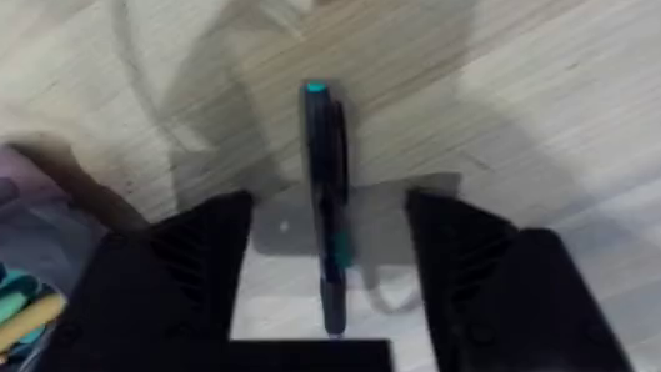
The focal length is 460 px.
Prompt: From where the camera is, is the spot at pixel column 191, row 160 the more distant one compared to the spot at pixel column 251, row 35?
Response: Yes

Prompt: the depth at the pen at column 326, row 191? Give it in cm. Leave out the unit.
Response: 19.1

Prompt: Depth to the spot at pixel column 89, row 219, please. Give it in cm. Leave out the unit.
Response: 19.4

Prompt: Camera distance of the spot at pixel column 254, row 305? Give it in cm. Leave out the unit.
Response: 23.7

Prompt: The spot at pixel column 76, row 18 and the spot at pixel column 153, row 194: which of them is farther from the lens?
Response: spot at pixel column 153, row 194

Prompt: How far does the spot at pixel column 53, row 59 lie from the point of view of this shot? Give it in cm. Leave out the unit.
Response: 17.6

